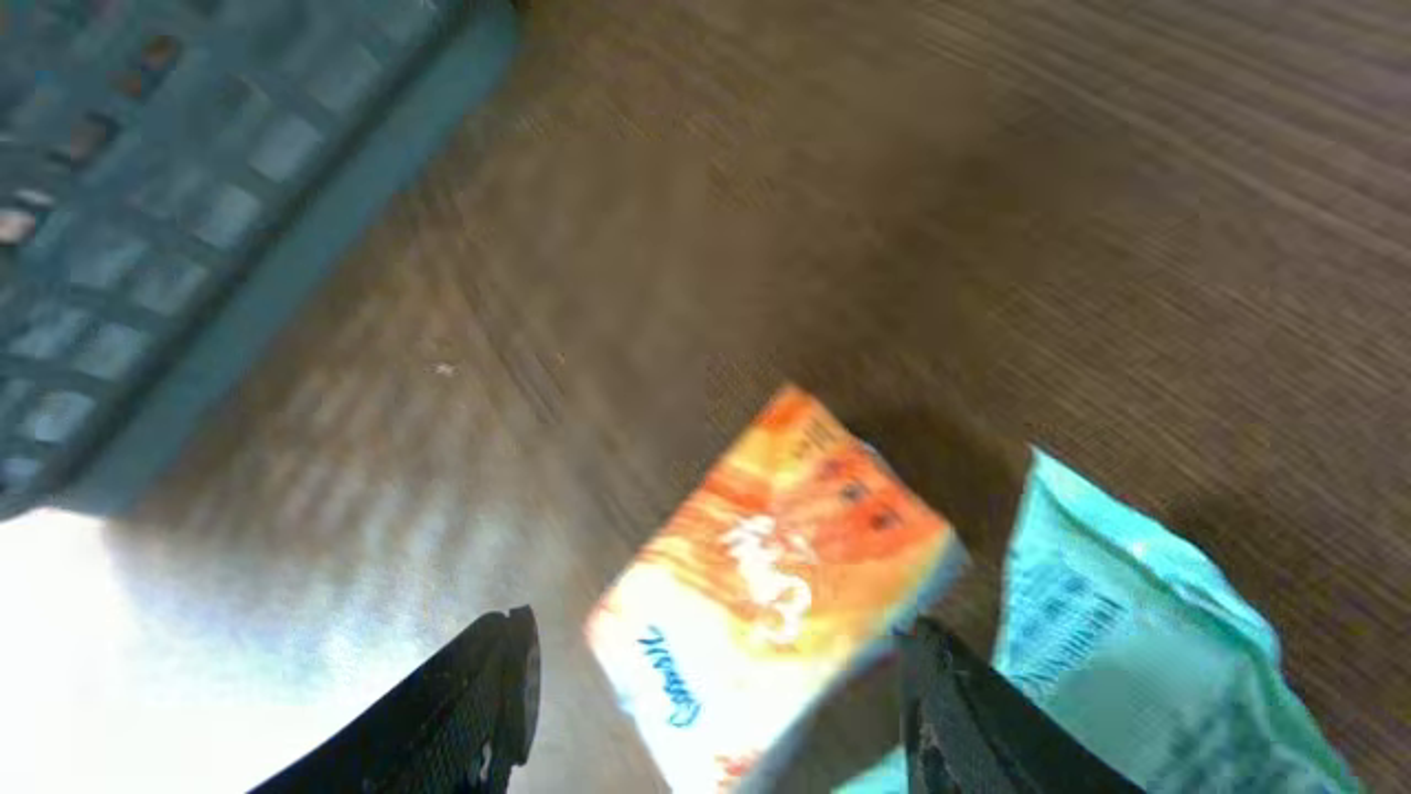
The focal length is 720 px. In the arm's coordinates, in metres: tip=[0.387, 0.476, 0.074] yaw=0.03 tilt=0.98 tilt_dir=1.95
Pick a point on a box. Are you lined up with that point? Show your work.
Box: pixel (777, 565)
Where the gripper would land, going straight down: (822, 686)
Offset right in the picture: about -0.007 m
Offset up in the picture: about 0.023 m
Picture right, in the arm's axes = (cos(yaw), sin(yaw)) = (cos(0.03), sin(0.03)) = (1.000, 0.030)
Picture up, in the arm's axes = (-sin(yaw), cos(yaw)) = (-0.030, 1.000)
Move = offset right * picture right + offset up * picture up = -0.007 * (1.000, 0.030) + 0.023 * (-0.030, 1.000) = (-0.008, 0.023) m
New position = tip + move = (0.387, 0.476) + (-0.008, 0.023) = (0.379, 0.499) m
Length of the move = sqrt((-0.008)^2 + 0.023^2) = 0.024 m
Lined up (within 0.02 m)? 0.024 >= 0.02, so no
